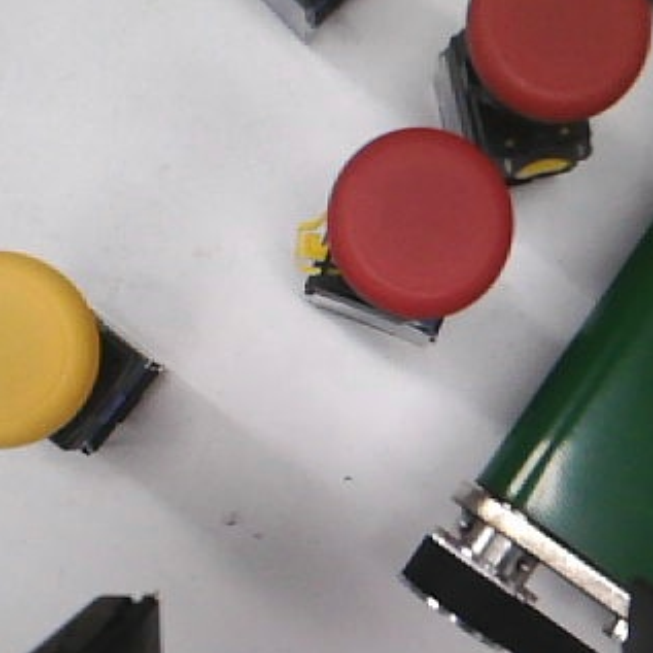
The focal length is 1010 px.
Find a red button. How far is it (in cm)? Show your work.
Pixel: (419, 231)
Edges: (420, 128), (420, 318)
Apparent size = 318 - 128 = 190 px
Physical size ~ 3.8 cm
Distance = focal length * physical size / apparent size = 1010 * 3.8 / 190 = 20.2 cm
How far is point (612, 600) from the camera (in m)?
0.209
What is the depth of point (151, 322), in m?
0.274
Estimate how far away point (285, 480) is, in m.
0.276
